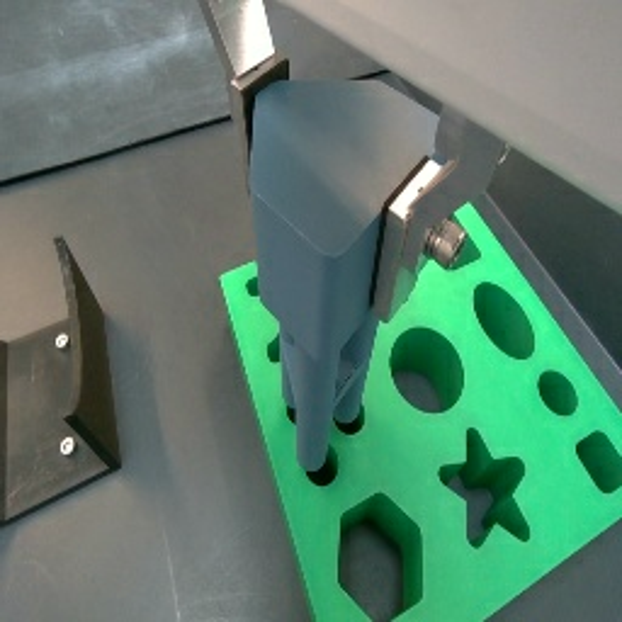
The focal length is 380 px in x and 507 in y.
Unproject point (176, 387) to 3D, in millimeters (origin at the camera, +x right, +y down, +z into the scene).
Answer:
(-105, 47, 310)

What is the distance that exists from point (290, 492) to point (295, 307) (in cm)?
12.5

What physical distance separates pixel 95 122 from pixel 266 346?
0.316 metres

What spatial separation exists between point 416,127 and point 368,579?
0.719 ft

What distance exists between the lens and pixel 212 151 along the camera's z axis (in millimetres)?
441

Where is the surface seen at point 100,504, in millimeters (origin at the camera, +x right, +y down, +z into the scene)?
(-146, 104, 269)

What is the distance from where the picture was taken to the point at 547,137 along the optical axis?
64 millimetres

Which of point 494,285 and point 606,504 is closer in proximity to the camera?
point 606,504

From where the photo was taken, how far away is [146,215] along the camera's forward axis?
0.396 metres

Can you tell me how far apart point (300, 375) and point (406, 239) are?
0.068m

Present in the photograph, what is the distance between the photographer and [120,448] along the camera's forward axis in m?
0.288

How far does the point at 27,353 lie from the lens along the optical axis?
0.314 m

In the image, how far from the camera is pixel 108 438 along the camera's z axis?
0.269m

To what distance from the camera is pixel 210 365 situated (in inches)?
12.56

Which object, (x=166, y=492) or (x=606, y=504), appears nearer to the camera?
(x=606, y=504)

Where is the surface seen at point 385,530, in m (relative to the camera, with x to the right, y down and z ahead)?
(0.056, 0.114, 0.259)

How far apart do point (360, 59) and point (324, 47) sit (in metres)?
0.053

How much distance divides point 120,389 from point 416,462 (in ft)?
0.765

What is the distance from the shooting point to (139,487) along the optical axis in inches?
10.83

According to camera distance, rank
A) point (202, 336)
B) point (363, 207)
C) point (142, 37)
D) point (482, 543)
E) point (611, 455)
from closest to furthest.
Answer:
point (363, 207) < point (482, 543) < point (611, 455) < point (202, 336) < point (142, 37)

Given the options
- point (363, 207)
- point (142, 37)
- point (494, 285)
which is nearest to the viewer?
point (363, 207)

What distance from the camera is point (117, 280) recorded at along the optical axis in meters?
0.357
